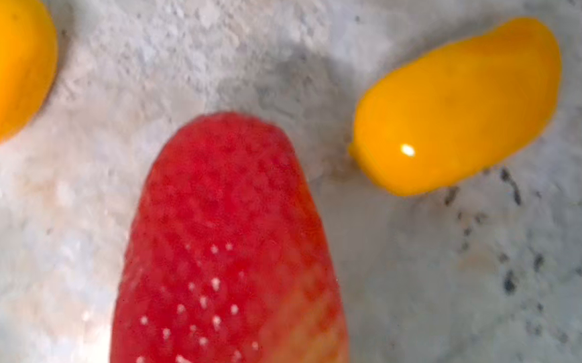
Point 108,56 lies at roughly 109 mm from the camera.
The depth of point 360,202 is 110 mm.
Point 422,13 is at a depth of 109 mm.
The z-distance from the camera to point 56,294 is 110 mm.
